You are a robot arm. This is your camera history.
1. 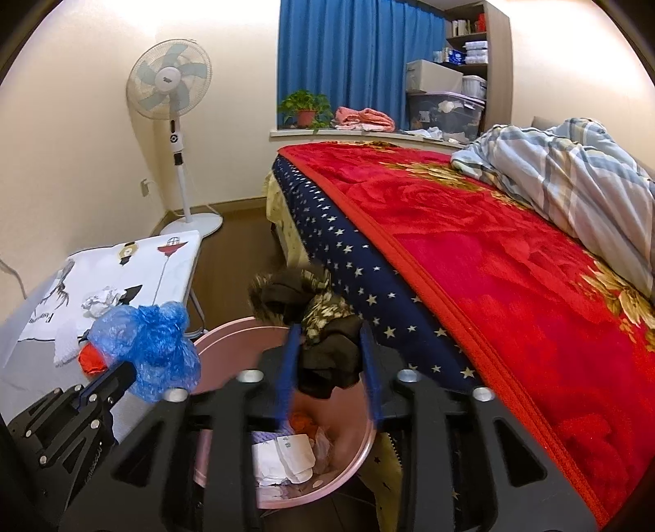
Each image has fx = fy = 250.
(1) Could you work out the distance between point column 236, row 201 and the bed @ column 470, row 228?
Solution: ~1.519 metres
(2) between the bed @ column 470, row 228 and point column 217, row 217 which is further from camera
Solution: point column 217, row 217
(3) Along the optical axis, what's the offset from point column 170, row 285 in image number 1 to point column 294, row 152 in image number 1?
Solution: ~0.429 metres
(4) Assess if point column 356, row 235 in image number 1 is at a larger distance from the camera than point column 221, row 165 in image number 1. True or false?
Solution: false
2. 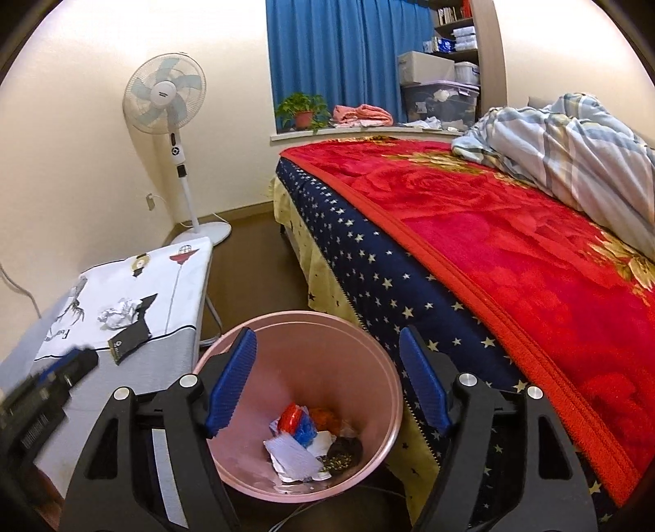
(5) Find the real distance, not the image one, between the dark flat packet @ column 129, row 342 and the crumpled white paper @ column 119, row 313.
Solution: ~0.070 metres
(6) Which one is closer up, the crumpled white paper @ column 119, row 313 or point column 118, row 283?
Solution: the crumpled white paper @ column 119, row 313
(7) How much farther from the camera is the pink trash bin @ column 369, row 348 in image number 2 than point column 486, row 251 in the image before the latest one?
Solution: 0.067 metres
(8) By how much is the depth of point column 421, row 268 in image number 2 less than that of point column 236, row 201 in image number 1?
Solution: 1.310 metres
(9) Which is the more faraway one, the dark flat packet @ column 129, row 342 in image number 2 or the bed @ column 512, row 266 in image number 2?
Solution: the dark flat packet
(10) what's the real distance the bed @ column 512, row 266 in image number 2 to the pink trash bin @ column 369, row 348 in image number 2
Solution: ~0.194 metres
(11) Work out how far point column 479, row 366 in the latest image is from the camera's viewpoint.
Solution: ~0.134 metres
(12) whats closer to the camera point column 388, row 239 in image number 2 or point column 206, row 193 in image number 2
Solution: point column 388, row 239 in image number 2
